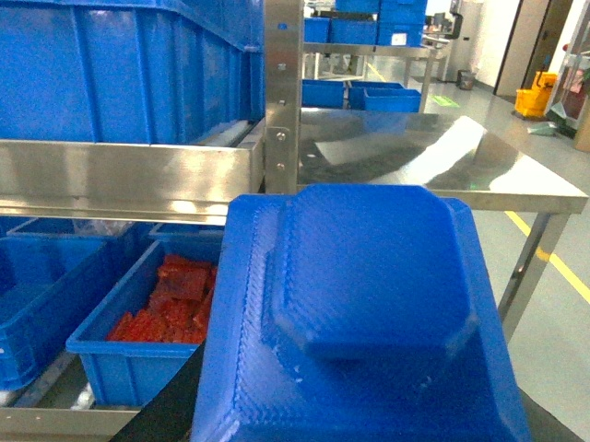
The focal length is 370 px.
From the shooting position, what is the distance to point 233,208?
76 mm

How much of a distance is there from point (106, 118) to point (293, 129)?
0.838 ft

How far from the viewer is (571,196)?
2.316ft

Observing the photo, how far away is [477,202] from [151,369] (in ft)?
2.310

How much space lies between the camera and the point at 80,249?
43.15 inches

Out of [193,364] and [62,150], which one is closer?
[193,364]

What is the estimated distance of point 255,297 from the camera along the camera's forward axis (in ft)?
0.232

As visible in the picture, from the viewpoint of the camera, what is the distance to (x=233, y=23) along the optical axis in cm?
80.9

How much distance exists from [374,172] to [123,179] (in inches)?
19.19

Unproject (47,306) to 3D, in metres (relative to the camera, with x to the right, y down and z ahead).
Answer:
(-0.573, 0.171, 0.834)

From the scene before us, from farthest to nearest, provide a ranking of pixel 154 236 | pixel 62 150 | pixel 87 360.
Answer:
pixel 154 236
pixel 87 360
pixel 62 150

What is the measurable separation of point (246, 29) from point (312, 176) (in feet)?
1.292

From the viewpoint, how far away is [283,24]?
49.8cm

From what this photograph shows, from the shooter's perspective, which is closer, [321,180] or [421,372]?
[421,372]

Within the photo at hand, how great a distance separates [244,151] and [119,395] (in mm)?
603

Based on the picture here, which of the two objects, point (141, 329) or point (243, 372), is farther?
point (141, 329)

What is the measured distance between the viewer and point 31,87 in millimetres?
423

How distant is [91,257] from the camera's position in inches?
40.11

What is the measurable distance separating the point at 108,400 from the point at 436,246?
87.2cm

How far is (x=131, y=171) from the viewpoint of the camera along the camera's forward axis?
446 mm

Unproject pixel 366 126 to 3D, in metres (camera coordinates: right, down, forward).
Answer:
(0.181, -0.296, 1.059)

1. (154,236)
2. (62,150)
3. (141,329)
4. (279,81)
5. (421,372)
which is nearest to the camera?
(421,372)

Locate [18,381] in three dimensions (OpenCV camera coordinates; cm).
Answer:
(-58.8, 31.5, 77.2)
